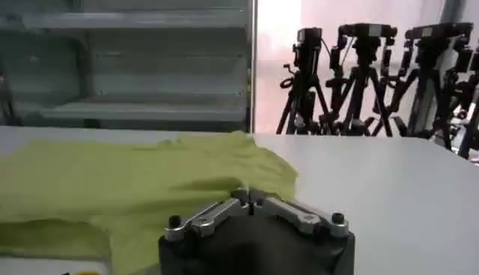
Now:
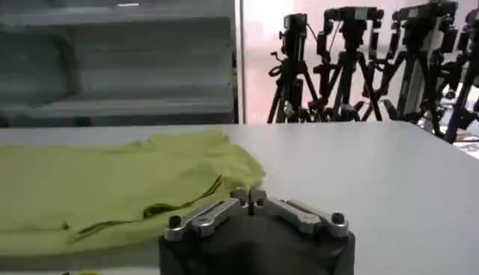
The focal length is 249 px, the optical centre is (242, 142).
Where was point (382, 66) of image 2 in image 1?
[394, 83]
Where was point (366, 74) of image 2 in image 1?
[378, 90]
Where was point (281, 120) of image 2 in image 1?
[291, 132]
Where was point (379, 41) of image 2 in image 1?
[392, 58]
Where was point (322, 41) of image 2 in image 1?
[336, 56]
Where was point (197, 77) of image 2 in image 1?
[208, 85]
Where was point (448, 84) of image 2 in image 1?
[460, 104]
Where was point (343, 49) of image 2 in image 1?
[356, 65]
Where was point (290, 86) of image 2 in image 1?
[301, 98]
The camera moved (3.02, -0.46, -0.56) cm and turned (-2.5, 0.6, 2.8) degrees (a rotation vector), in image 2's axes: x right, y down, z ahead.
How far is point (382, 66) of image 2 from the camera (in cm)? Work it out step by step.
Same point in image 1: (394, 83)
Lens distortion: small
Without the rotation = (394, 83) rotated by (2.5, -0.6, -2.8) degrees = (389, 64)
Shift in x = 389 - 382 = 7 px, too small to triangulate
Depth ~ 122.7 cm
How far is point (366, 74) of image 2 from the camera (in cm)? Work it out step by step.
Same point in image 1: (378, 90)
Lens distortion: small
Without the rotation = (378, 90) rotated by (2.5, -0.6, -2.8) degrees = (373, 72)
Shift in x = 373 - 366 = 7 px, too small to triangulate
Depth ~ 112.2 cm
